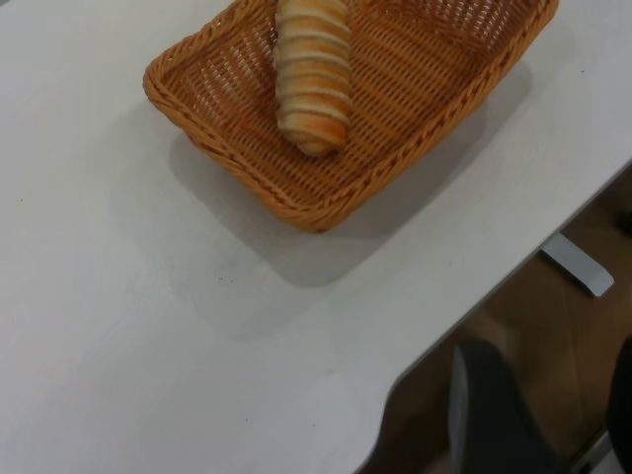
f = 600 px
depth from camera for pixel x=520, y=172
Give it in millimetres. 507 mm.
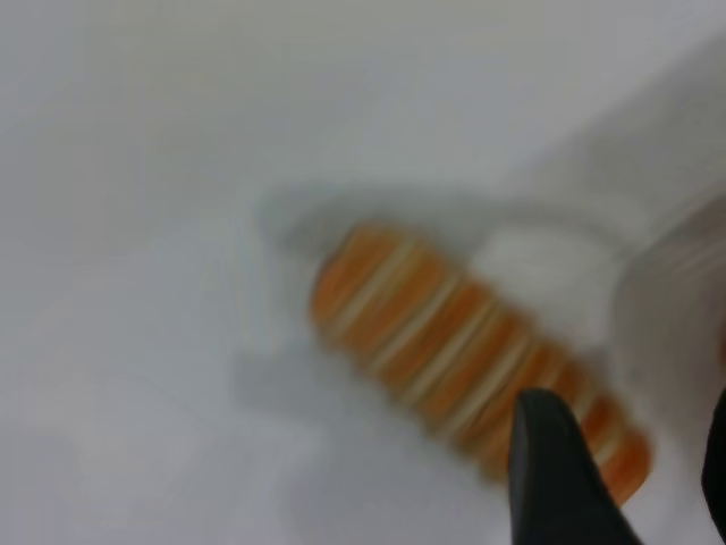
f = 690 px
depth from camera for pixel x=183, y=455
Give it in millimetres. 313 mm.
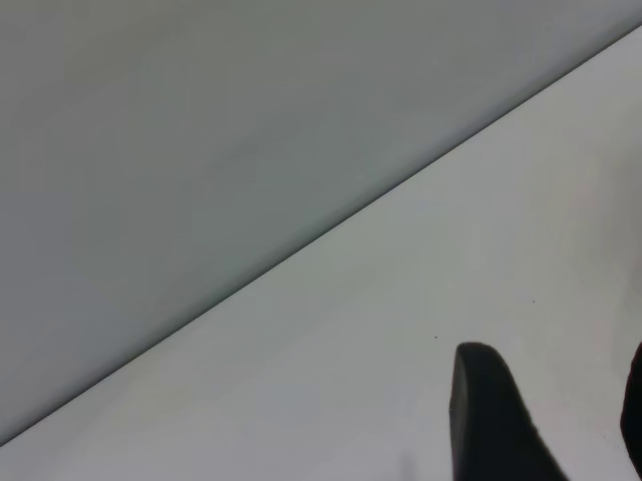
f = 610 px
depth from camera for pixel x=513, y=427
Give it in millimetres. 93 mm.
